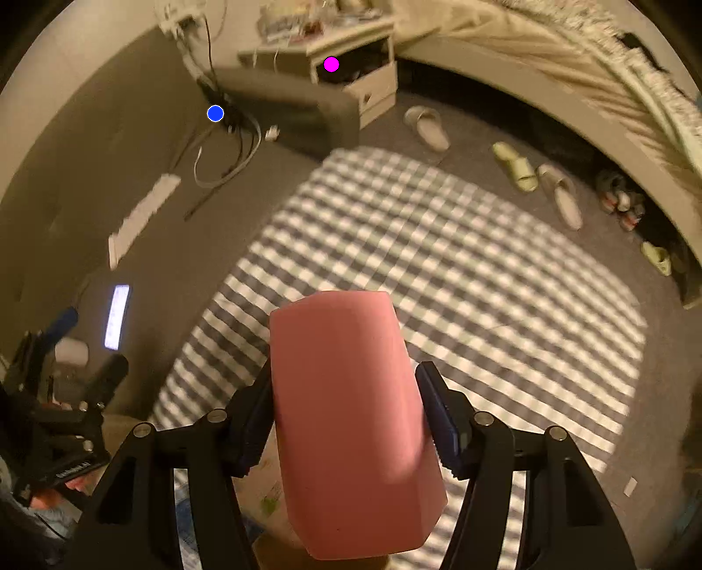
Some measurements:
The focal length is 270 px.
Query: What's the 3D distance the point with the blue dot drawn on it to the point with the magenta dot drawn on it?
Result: 41.3cm.
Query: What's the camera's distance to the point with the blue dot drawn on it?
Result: 61.6cm.
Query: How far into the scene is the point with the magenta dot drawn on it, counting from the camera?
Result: 66.2cm.
